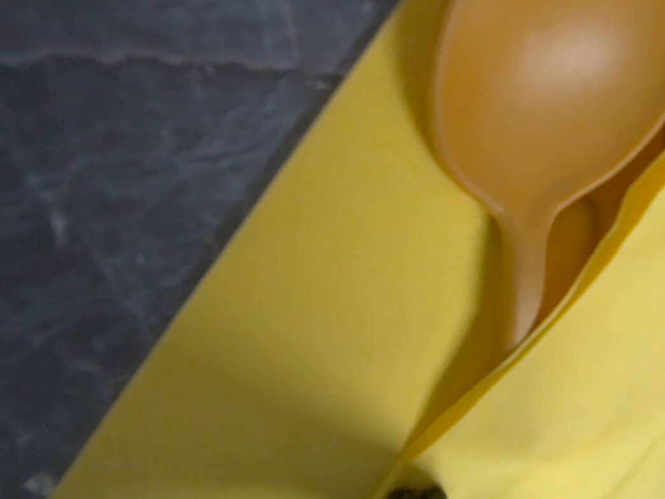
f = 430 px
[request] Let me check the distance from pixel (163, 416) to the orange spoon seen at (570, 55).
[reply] 80 millimetres
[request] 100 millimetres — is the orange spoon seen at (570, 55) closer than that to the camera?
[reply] yes
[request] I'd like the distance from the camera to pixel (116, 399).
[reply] 70 millimetres
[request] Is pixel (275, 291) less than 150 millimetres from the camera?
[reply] yes
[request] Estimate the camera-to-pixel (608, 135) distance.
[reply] 61 millimetres
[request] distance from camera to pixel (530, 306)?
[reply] 75 millimetres
